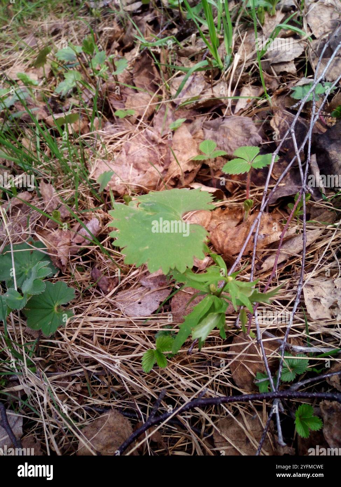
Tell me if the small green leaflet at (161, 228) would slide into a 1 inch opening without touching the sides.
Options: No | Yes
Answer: No
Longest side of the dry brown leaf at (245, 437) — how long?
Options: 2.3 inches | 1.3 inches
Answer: 2.3 inches
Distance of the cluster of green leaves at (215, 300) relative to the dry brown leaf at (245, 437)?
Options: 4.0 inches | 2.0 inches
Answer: 4.0 inches
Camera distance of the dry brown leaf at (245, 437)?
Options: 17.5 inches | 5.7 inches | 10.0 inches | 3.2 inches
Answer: 10.0 inches
